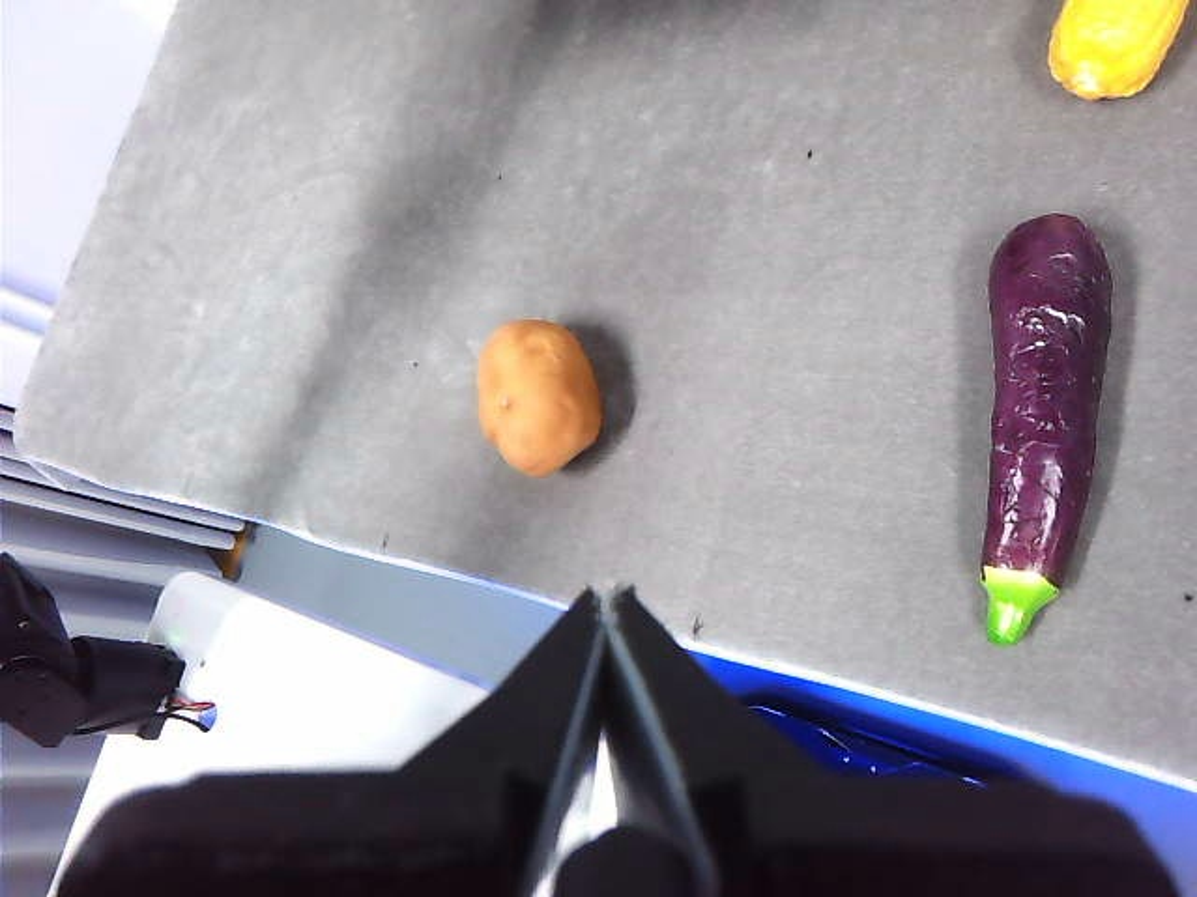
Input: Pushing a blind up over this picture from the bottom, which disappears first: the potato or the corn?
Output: the potato
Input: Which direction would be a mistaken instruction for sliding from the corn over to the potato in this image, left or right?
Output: right
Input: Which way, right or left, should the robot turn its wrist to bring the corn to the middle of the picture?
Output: right
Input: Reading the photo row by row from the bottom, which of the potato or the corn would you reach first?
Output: the potato
